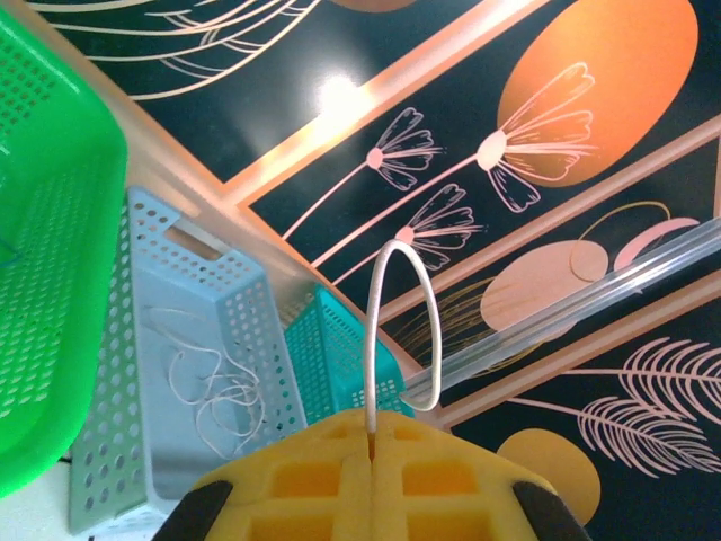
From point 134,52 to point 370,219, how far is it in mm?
335

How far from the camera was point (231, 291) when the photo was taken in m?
0.577

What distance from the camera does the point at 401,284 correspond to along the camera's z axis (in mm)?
739

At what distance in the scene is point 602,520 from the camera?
2.297 ft

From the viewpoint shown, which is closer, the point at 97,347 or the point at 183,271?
the point at 97,347

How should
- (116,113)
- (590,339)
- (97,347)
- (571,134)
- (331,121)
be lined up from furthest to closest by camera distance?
(590,339) → (571,134) → (331,121) → (116,113) → (97,347)

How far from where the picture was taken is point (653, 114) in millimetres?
608

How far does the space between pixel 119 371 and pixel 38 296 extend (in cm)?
7.4

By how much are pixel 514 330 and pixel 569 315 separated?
10.9 centimetres

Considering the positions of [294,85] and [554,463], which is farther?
[554,463]

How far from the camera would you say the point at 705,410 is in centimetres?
70.3

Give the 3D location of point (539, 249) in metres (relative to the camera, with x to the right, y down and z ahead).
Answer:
(0.308, -0.040, 0.758)

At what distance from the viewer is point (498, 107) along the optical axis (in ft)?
1.786

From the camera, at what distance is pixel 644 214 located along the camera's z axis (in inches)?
29.73

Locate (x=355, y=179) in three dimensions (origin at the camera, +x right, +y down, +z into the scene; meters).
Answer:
(-0.004, -0.119, 0.571)

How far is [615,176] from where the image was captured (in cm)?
67.6

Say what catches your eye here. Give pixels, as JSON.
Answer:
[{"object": "white cable", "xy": [371, 339]}]

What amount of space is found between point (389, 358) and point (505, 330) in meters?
0.275
